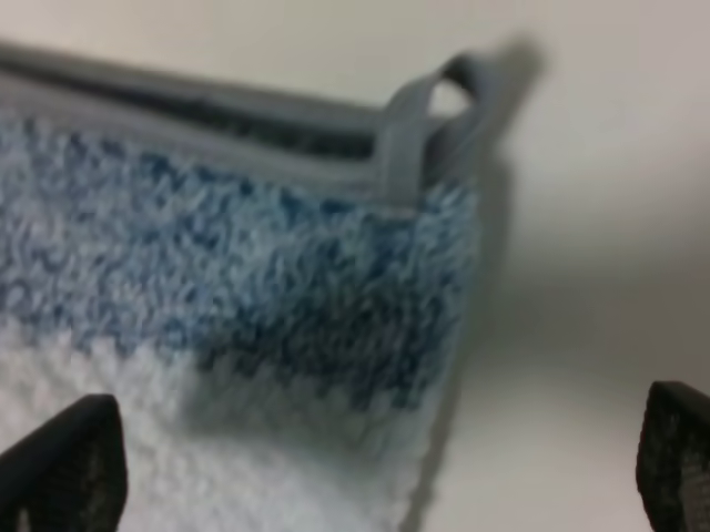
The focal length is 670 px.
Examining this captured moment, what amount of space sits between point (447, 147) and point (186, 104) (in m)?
0.05

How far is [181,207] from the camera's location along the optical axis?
0.417 feet

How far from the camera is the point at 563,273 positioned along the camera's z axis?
0.14m

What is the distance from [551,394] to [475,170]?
5.5 centimetres

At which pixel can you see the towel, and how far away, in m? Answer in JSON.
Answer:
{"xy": [222, 321], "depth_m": 0.135}

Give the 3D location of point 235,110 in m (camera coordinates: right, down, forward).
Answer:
(-0.023, -0.029, 0.127)

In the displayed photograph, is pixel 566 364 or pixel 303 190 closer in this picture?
pixel 303 190

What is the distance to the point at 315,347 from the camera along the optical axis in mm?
135

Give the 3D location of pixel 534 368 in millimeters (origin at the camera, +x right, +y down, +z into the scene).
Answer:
(39, 23, 150)

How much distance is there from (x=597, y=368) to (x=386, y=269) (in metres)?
0.06

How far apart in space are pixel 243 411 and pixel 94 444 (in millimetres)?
35

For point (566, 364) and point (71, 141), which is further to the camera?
point (566, 364)

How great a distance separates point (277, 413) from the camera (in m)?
0.14

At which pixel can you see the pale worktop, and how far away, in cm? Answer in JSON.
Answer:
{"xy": [599, 222], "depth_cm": 13.7}

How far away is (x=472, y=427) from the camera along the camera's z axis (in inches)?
6.14

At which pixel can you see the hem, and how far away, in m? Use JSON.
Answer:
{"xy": [166, 128], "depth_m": 0.124}

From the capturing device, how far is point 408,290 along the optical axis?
127 millimetres

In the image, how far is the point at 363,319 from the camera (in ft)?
0.43

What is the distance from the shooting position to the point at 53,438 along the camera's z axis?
0.333ft
